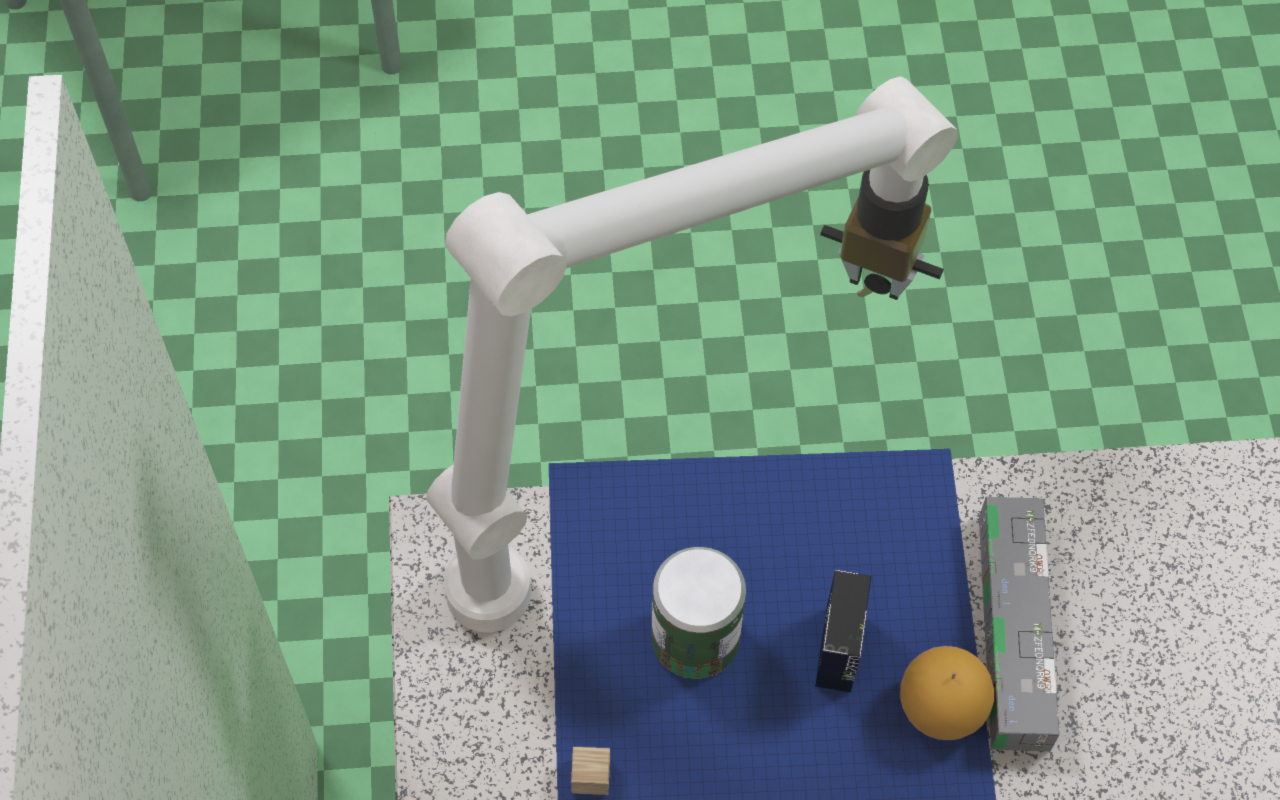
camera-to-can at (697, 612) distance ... 1.7 m
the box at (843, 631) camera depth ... 1.7 m
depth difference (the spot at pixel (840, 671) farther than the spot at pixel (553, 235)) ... 0.3 m
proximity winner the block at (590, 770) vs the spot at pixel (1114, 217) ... The block at (590, 770)
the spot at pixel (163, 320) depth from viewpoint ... 2.7 m
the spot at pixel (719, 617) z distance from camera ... 1.7 m
